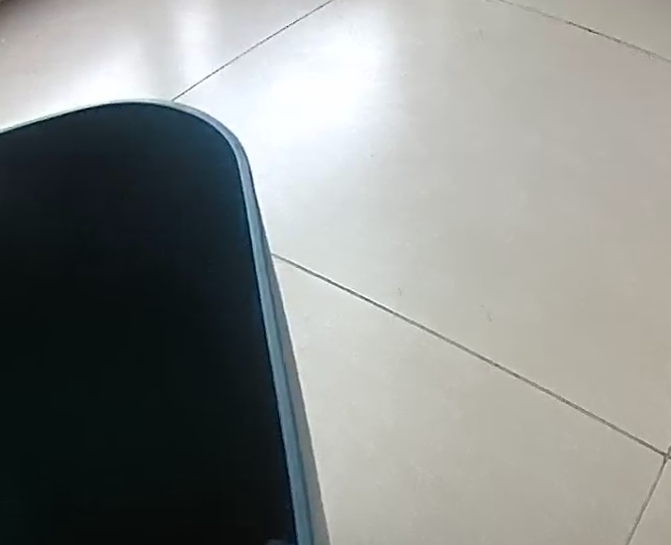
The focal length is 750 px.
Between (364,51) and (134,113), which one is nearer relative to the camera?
(134,113)

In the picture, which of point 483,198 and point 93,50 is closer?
point 483,198

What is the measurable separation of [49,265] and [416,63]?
2.104 feet

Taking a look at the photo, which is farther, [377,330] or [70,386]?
[377,330]

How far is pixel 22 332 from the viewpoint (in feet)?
0.800

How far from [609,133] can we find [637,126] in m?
0.040

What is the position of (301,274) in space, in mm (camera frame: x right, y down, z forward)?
(-26, 1, 574)

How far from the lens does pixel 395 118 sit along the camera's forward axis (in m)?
0.726

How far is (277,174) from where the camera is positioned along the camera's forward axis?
2.176ft

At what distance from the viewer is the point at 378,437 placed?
47.4 centimetres

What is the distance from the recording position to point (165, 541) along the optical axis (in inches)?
12.11

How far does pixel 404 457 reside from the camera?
46.2 centimetres

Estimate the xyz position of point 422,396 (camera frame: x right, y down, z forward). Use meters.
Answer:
(0.059, 0.083, 0.496)

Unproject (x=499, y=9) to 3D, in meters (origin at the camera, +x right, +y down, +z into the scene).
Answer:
(0.208, -0.346, 0.911)

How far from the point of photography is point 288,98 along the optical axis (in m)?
0.751

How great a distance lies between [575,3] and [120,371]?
891 millimetres

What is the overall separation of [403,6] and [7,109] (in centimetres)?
49.1

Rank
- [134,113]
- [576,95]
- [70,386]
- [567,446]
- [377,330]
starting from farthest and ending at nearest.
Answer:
[576,95], [377,330], [567,446], [70,386], [134,113]

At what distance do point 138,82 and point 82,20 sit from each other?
21.2 centimetres

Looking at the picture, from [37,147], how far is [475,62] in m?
0.682

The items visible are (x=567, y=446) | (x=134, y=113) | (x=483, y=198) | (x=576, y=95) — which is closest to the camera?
(x=134, y=113)

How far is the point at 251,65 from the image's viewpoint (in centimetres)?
80.1

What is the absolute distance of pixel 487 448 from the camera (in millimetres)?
467
